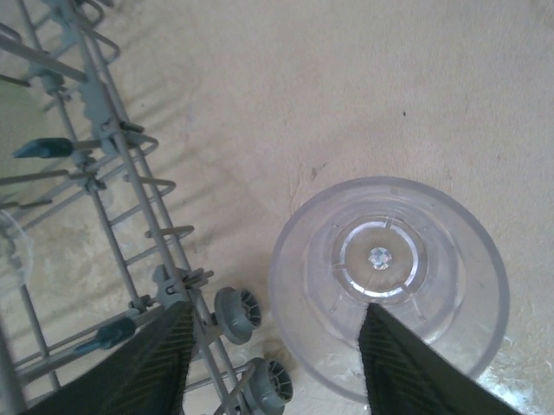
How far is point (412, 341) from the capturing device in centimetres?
7.5

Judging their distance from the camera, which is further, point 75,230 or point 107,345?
point 75,230

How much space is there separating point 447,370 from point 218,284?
0.190 metres

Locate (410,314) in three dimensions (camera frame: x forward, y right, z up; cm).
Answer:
(20.2, 8.1, -6.5)

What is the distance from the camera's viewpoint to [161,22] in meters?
0.256

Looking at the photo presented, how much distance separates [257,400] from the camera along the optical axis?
0.633 feet

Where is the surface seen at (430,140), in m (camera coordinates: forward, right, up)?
(0.201, 0.092, 0.039)

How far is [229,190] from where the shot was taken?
0.237 metres

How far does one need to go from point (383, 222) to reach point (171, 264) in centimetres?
12.5

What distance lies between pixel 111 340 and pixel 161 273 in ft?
0.133

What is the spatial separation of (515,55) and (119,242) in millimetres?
289

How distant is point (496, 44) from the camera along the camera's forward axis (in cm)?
19.2

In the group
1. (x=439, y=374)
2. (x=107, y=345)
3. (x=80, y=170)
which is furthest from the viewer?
(x=80, y=170)

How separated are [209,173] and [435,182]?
0.148m

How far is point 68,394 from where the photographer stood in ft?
0.194

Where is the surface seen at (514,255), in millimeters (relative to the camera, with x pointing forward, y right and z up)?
(188, 133, -28)

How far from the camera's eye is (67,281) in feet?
0.912

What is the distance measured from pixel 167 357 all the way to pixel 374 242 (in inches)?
6.14

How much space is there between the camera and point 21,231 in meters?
0.293

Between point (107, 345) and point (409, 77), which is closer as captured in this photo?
point (107, 345)

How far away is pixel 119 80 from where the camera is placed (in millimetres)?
265

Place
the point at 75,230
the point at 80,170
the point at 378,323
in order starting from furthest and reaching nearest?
the point at 75,230 > the point at 80,170 > the point at 378,323
